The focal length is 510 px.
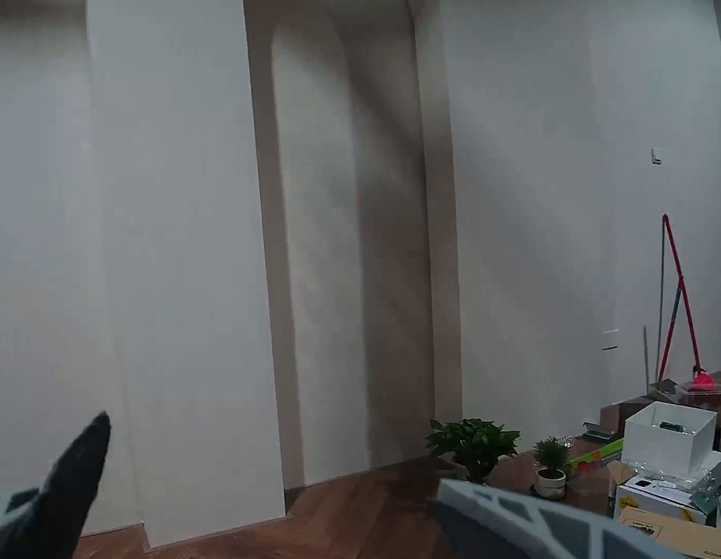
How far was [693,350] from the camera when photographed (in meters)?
3.296

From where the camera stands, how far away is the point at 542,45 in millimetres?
2325

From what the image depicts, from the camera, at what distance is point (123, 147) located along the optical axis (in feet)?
4.825

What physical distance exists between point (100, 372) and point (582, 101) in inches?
93.41

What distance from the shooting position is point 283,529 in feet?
5.391

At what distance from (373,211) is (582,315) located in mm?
1124

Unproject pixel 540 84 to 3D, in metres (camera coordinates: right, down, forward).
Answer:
(0.789, -0.847, 2.311)

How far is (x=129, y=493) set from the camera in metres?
1.641

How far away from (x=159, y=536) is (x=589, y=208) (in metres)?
2.289

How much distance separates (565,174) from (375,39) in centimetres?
101.1

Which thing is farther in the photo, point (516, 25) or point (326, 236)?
point (516, 25)

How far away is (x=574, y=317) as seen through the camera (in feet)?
7.983

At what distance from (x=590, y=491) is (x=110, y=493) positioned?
5.792ft

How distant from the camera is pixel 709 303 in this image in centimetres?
342.5

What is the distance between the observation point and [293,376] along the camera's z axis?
1.959 m

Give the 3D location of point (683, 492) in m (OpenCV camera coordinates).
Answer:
(0.960, 0.598, 1.433)

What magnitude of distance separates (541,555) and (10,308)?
5.933 feet

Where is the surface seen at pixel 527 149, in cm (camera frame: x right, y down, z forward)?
(71.2, -55.1, 226.9)

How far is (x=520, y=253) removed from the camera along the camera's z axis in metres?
2.257

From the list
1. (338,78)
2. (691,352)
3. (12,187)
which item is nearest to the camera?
(12,187)

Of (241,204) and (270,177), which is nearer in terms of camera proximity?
(241,204)

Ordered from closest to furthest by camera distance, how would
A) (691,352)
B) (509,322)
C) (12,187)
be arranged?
(12,187) < (509,322) < (691,352)

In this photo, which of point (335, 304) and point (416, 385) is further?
point (416, 385)
